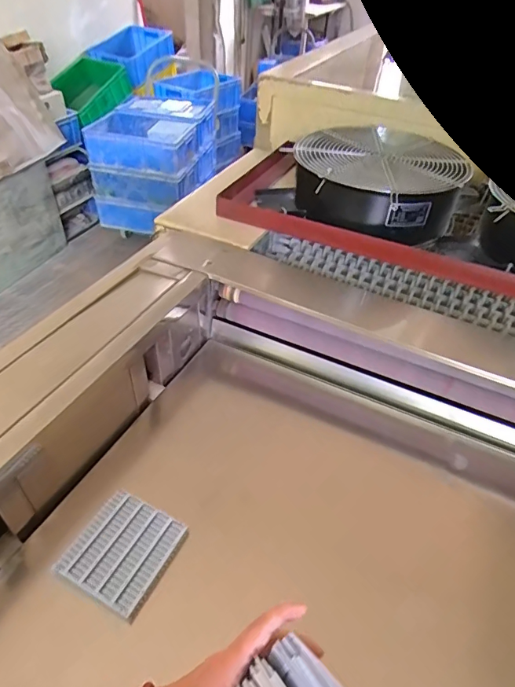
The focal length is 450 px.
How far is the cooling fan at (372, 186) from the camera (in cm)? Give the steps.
Opposite edges: (292, 153), (459, 197)
True size ≈ 33.3 cm
Size in the image = sqrt((459 - 292)^2 + (197 - 153)^2) = 173 px
Depth = focal length * true size / size in the image = 450 * 33.3 / 173 = 86.6 cm
